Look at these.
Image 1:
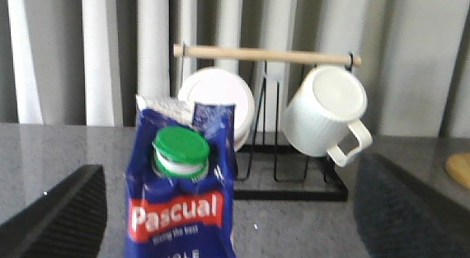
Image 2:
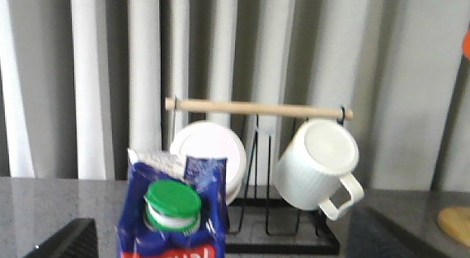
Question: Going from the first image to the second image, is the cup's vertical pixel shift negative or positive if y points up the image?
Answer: negative

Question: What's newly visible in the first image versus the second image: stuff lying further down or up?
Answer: down

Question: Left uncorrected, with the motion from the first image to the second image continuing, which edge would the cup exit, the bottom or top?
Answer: bottom

